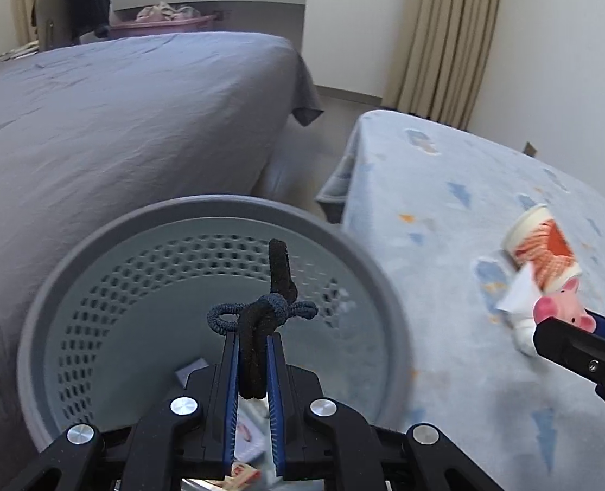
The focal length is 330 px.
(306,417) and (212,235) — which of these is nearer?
(306,417)

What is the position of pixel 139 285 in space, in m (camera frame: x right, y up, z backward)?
(-0.153, -0.038, -0.286)

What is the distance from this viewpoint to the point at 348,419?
7.3 centimetres

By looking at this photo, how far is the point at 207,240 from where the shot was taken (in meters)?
0.302

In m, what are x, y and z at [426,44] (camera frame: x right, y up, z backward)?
(0.718, 1.092, -1.494)

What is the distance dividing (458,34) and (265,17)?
1380 millimetres

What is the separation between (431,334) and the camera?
0.762ft

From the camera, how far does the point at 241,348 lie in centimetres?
11.5

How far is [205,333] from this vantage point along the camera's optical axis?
1.228 ft

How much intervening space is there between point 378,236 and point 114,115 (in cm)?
38.4

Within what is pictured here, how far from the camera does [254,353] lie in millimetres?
117

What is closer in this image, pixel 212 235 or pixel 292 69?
pixel 212 235

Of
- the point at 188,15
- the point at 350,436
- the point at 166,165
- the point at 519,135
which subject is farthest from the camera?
the point at 188,15

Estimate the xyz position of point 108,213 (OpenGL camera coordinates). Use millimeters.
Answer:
(-186, 33, -282)

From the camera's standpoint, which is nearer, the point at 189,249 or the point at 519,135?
the point at 189,249

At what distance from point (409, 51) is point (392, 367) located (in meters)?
1.871

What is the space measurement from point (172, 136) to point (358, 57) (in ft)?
5.657

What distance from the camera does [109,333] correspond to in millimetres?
262

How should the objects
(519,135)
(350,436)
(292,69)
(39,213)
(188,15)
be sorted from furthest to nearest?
(188,15) → (519,135) → (292,69) → (39,213) → (350,436)

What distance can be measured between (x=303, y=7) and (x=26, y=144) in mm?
2242

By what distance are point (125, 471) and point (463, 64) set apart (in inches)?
80.21

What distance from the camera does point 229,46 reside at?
0.747 m

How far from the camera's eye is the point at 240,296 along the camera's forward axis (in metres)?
0.343
